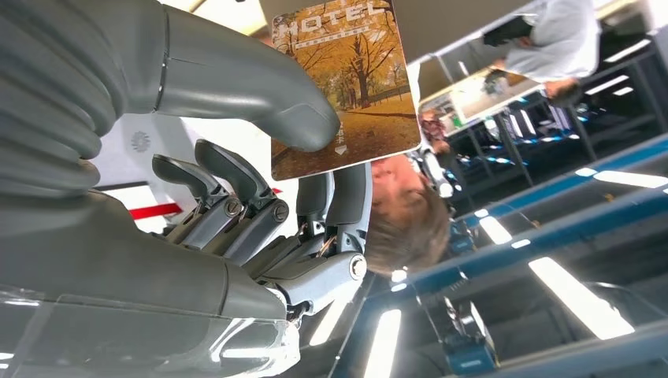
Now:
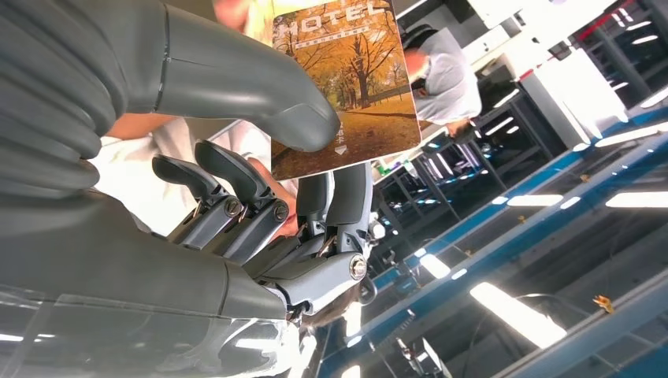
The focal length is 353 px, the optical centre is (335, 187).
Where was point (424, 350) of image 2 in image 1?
[470, 314]
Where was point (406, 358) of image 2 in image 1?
[450, 317]
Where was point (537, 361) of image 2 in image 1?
[590, 350]
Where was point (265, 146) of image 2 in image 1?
hidden
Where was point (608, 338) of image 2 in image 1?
out of view
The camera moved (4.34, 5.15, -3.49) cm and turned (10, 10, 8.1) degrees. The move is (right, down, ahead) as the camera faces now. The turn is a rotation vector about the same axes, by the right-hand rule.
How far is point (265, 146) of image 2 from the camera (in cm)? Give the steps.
In image 1: hidden, so can't triangulate
Depth by eye: about 68.7 cm
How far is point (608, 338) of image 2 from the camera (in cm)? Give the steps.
In image 1: out of view, so can't triangulate
Depth by eye: about 210.6 cm
